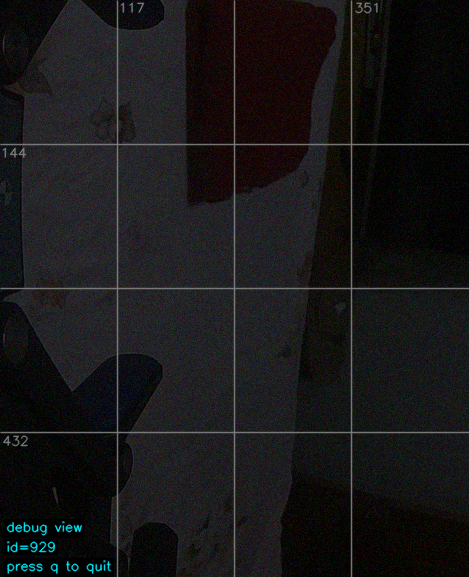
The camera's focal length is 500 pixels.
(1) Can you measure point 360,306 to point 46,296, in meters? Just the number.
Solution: 1.349
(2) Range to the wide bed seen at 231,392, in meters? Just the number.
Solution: 0.785
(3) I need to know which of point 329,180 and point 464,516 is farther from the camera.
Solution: point 464,516
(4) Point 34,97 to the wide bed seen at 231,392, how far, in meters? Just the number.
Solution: 0.562
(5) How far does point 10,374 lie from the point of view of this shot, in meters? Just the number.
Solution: 0.067
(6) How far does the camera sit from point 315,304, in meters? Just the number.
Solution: 1.264
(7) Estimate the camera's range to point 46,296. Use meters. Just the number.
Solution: 0.411
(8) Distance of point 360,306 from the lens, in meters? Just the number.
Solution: 1.627
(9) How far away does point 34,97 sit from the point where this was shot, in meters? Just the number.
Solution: 0.340
